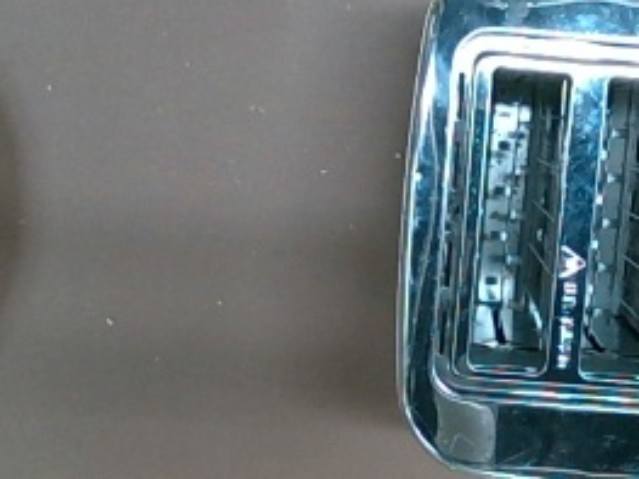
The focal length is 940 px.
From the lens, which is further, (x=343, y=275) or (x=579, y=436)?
(x=343, y=275)

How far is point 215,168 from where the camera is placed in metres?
0.621

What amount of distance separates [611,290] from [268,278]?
223mm

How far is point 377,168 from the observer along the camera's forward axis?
23.82 inches

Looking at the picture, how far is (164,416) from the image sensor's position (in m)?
0.648

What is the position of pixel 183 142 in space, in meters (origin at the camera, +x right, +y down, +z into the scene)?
(-0.085, -0.062, 0.622)

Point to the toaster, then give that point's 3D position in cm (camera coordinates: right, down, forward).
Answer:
(579, 241), at (11.8, 0.1, 41.4)

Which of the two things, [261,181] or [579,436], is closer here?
[579,436]

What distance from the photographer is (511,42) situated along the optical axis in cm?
40.6

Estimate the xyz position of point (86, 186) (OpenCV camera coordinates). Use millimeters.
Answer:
(-148, -35, 637)

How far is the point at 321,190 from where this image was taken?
61.2 centimetres

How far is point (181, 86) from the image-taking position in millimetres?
618

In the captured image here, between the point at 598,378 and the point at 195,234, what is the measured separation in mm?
298

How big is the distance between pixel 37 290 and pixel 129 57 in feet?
0.542

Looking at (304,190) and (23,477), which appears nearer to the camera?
(304,190)

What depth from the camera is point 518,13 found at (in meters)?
0.402

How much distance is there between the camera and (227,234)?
0.626 meters

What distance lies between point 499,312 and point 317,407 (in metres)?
0.151
